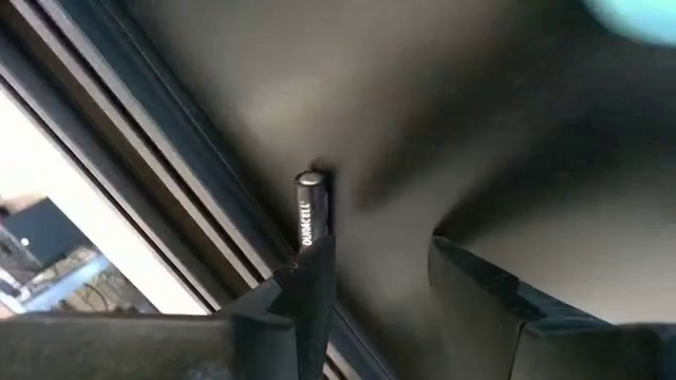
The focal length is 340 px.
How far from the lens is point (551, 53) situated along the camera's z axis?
7.2 cm

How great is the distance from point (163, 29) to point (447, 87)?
0.097 meters

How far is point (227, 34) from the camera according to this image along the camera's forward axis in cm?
10.6

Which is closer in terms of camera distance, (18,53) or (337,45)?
(337,45)

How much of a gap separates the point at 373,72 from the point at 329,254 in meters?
0.051

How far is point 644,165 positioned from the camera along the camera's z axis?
0.075 metres

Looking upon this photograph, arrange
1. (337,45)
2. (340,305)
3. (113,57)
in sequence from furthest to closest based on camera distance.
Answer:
(340,305)
(113,57)
(337,45)

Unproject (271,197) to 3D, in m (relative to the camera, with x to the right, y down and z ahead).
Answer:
(-0.027, 0.002, 0.135)

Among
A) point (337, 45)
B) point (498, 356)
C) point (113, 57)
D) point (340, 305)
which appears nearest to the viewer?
point (498, 356)

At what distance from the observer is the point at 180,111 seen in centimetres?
12.4

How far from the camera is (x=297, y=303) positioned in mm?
65

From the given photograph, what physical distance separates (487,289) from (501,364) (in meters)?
0.014

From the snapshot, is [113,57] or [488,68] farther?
[113,57]

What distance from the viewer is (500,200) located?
94mm

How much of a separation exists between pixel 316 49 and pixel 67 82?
0.108 m

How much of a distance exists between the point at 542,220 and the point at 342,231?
2.58 inches

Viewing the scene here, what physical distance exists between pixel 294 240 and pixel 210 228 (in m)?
0.034

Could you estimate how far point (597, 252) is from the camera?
90 mm

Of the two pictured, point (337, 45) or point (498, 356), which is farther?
point (337, 45)

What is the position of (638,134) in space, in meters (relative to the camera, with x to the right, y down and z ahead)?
(0.064, -0.013, 0.073)

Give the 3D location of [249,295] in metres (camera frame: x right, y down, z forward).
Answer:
(-0.018, 0.020, 0.069)

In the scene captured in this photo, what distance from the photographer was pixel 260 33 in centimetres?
10.1

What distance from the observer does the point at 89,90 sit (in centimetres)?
12.2
